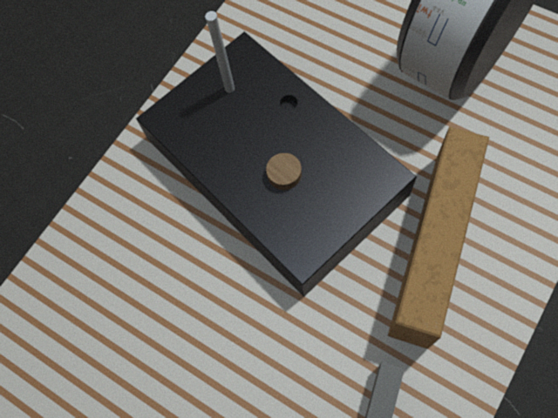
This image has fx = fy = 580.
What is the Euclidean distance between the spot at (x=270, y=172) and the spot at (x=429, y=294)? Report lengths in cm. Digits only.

8.3

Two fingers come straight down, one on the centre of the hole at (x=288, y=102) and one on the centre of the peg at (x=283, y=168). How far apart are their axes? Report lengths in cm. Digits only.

3.7

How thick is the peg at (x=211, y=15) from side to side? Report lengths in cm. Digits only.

0.5

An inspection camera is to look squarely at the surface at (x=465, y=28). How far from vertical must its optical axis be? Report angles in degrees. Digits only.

56

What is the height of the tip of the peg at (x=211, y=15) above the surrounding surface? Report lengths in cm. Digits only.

5.1

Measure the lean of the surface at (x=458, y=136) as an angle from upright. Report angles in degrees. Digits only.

90

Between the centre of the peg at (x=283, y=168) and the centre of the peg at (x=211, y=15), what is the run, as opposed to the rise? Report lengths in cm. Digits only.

5.2

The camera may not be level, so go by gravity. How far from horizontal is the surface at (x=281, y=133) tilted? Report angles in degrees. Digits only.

0

